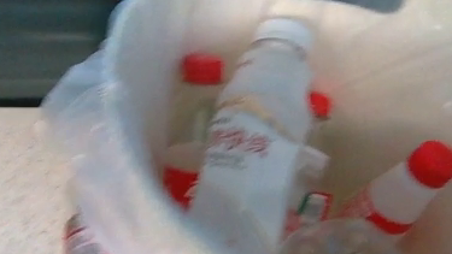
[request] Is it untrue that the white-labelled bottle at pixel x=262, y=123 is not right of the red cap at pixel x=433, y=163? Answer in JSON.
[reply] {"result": "no"}
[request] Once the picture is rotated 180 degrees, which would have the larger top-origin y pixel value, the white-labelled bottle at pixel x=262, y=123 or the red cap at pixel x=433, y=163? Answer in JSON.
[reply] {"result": "the white-labelled bottle"}
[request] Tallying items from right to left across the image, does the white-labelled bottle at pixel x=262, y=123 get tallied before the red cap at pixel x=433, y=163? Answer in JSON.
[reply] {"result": "no"}
